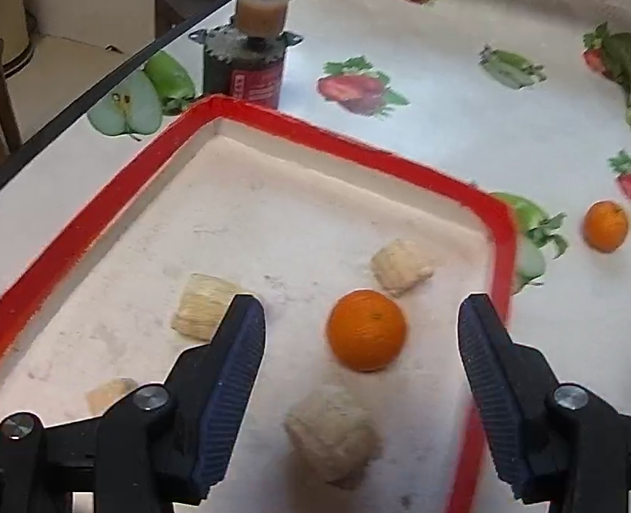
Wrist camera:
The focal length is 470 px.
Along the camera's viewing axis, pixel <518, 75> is 0.440 m out.
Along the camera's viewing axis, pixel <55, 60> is 1.628 m out.
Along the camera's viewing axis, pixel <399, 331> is 0.206 m out.
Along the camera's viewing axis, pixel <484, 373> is 0.098 m out.
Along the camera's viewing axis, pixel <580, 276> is 0.274 m out.
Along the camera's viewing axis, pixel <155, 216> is 0.257 m out.
